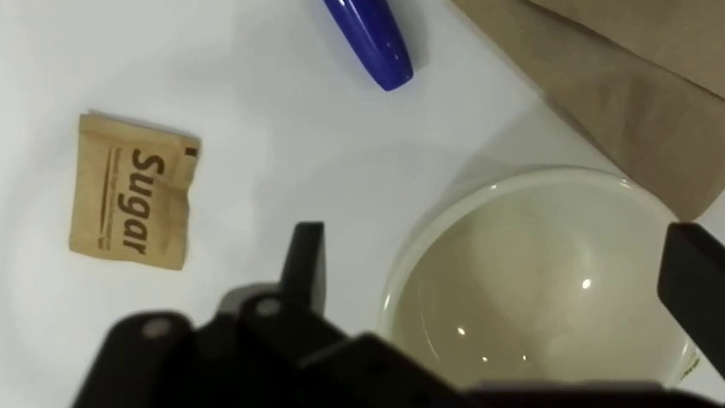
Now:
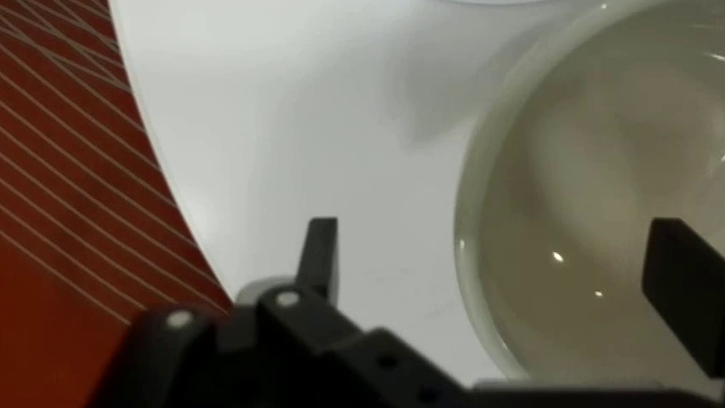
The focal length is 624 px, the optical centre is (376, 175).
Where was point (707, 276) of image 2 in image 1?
on the gripper
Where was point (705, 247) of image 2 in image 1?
on the gripper
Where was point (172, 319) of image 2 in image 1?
on the gripper
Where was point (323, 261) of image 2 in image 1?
on the gripper
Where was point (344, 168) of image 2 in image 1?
out of view
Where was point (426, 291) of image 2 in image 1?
out of view
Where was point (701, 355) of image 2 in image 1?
on the gripper
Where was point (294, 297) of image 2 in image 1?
on the gripper
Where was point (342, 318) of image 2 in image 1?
on the gripper
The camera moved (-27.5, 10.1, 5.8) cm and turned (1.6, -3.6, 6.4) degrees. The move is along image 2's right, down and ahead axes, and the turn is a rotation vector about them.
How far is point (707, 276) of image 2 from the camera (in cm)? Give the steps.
Same point in image 1: it moves with the camera, so can't triangulate
Depth by eye ≈ 13.2 cm
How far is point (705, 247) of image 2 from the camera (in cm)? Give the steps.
Same point in image 1: it moves with the camera, so can't triangulate
Depth by eye ≈ 14.1 cm
